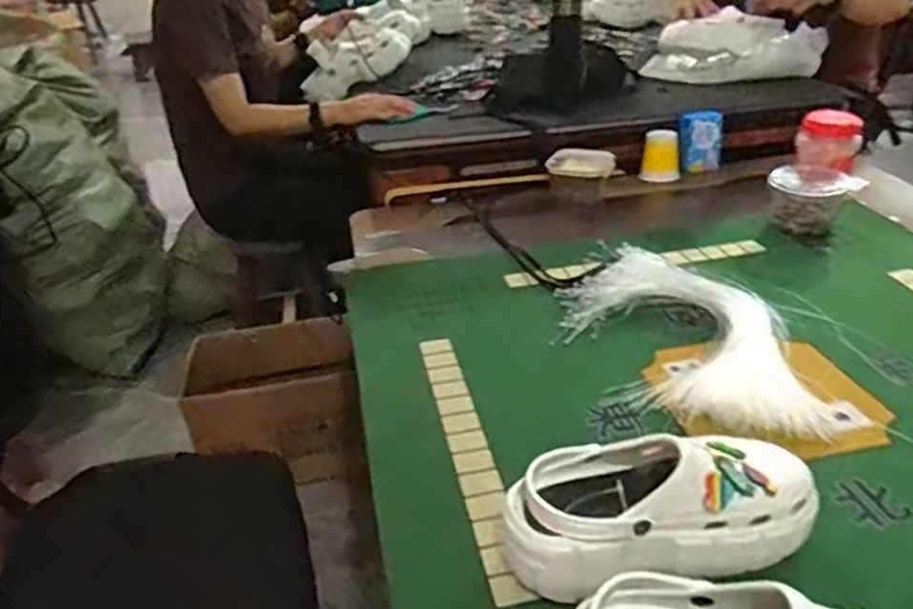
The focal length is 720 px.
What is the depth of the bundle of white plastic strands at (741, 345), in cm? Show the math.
Edges: (554, 293), (870, 422)
Real span: about 41.8 cm
Apparent span = sqrt((870 - 554)^2 + (422 - 293)^2) = 341 px
Depth = focal length * real span / apparent span = 720 * 41.8 / 341 = 88.3 cm
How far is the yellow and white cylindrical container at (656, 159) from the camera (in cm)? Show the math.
Edges: (659, 129), (659, 183)
Real span: about 10.4 cm
Apparent span = 183 - 129 = 54 px
Depth = focal length * real span / apparent span = 720 * 10.4 / 54 = 138.7 cm
